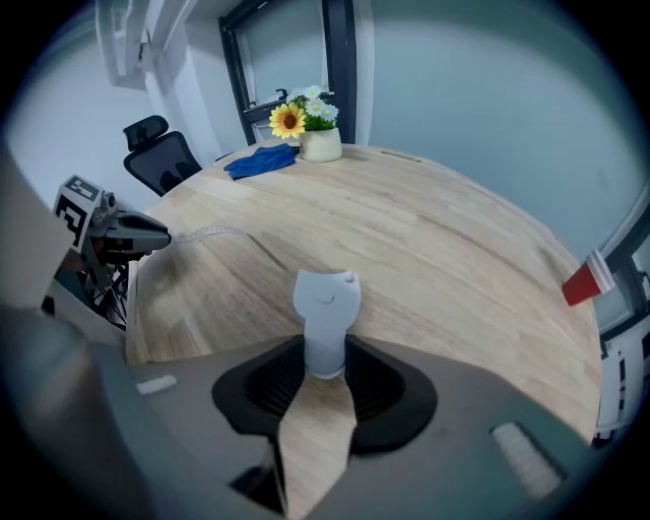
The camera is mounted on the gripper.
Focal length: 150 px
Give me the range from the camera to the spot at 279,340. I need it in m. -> 0.10
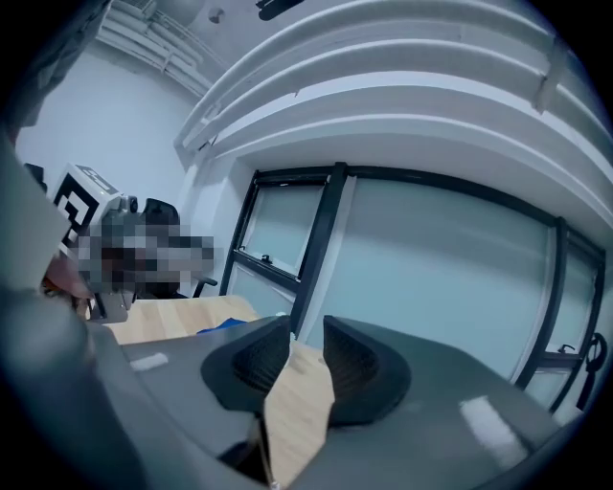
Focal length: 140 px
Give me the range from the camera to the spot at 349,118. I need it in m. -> 0.60
